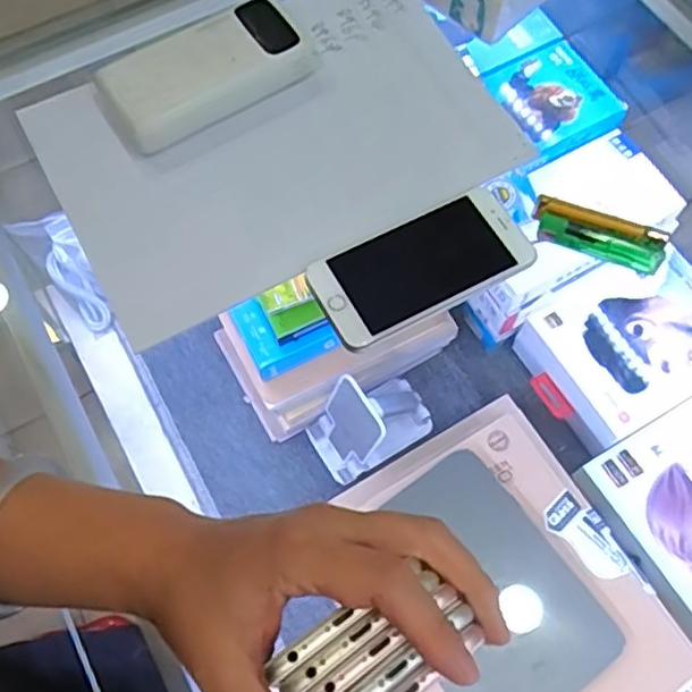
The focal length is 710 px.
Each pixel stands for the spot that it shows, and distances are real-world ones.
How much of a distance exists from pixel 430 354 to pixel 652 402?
207mm

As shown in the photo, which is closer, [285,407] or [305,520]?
[305,520]

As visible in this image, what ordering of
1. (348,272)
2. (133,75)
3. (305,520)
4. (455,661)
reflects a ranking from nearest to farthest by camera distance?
(455,661)
(305,520)
(348,272)
(133,75)

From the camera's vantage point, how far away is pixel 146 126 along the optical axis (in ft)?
1.544

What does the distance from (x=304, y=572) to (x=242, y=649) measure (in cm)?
3.5

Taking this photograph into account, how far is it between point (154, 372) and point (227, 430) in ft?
0.303

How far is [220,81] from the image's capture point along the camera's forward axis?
0.479m

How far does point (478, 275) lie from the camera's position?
435 mm

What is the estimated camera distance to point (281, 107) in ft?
1.623

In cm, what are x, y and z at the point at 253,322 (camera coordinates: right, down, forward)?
(-8.4, -2.1, 64.8)

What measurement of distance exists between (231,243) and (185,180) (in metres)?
0.061

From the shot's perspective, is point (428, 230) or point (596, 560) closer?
point (428, 230)

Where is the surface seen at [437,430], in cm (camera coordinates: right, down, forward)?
(8.7, 8.1, 68.1)

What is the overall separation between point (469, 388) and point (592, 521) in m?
0.176

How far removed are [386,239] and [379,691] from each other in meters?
0.282

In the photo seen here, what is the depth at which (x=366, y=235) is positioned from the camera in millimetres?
451

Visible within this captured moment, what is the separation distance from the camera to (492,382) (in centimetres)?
70.3

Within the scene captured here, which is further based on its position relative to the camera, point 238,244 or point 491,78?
point 491,78

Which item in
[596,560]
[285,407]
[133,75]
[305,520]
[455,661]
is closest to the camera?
[455,661]

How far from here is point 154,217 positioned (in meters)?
0.444

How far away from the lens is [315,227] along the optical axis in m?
0.449

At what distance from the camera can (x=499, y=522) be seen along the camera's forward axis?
584 mm

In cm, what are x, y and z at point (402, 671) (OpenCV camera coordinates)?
(1.8, 10.7, 23.4)
